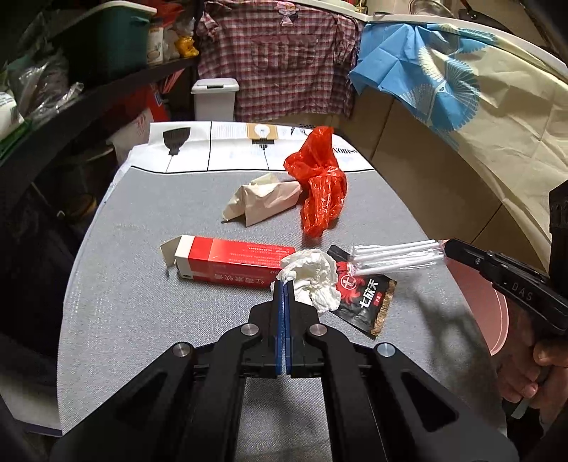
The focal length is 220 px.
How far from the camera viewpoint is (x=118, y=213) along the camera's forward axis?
0.208 metres

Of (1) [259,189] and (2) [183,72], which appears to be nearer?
(1) [259,189]

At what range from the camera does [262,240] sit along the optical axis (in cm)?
23.7

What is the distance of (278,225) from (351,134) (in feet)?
3.354

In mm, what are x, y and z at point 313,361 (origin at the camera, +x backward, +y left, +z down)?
(-66, -10, 45)

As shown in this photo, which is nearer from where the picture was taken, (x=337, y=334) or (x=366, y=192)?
(x=337, y=334)

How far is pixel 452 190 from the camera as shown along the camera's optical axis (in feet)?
1.656

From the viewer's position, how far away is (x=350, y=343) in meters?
0.070

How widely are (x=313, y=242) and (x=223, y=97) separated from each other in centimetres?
78.1

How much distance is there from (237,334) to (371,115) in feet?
3.473

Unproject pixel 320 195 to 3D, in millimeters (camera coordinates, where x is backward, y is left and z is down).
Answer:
(-238, -39, -40)

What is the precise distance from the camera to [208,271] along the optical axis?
0.179 meters

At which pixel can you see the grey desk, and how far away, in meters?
[142,284], 0.172 meters

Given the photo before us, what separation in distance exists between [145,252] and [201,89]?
75.6 cm

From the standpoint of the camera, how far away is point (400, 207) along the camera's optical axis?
0.311m

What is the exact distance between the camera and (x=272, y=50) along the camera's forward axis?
76.2cm

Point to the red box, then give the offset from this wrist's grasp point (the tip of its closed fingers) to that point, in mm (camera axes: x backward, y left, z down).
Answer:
[234, 261], offset (-44, 40, -10)

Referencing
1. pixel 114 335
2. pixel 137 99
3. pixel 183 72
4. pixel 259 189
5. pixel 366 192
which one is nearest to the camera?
pixel 114 335

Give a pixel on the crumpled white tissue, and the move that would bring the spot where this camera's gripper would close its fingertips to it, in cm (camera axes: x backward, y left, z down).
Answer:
[314,275], offset (-0.4, -1.9, -0.7)

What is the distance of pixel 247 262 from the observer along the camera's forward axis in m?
0.176
